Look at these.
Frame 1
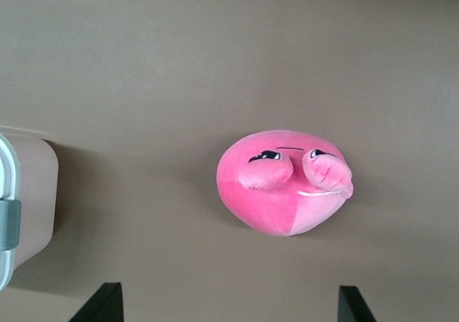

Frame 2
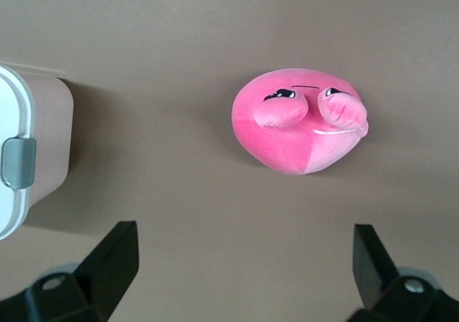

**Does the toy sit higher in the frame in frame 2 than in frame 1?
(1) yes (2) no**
(1)

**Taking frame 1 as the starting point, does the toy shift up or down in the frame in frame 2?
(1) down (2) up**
(2)

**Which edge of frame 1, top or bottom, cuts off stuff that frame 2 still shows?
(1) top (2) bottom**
(2)

